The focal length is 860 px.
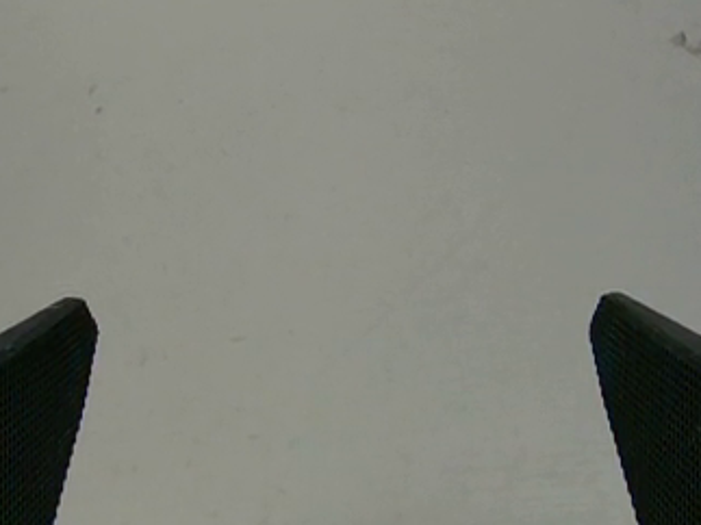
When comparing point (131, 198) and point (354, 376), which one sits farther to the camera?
point (131, 198)

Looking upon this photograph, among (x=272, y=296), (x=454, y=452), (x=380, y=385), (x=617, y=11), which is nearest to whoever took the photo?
(x=454, y=452)

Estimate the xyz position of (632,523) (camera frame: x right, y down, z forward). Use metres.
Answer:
(0.132, 0.122, 0.409)

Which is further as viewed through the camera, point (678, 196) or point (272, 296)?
point (272, 296)

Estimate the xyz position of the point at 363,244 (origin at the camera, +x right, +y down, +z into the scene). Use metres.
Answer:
(0.008, -0.012, 0.532)

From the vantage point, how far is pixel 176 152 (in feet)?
2.02

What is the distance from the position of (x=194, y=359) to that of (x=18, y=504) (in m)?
0.41

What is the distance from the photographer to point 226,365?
514mm

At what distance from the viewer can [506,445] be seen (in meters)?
0.44

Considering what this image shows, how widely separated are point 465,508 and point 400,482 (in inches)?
1.43

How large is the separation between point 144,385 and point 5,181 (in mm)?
234

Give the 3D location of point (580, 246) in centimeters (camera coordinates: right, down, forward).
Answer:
(13.2, -1.0, 49.1)

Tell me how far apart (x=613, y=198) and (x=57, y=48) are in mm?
485

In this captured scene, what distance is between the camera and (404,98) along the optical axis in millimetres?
585

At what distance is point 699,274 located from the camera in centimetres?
46.3

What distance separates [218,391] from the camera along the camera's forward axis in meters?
0.51

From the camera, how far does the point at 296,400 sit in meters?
0.49

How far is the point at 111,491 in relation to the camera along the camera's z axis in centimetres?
49.1

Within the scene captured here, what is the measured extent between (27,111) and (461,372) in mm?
430

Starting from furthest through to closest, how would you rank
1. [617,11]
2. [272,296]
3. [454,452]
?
[617,11] > [272,296] > [454,452]

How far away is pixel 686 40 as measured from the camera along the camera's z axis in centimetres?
54.6

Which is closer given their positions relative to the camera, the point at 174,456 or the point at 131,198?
the point at 174,456

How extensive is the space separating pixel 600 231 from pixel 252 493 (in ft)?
0.80
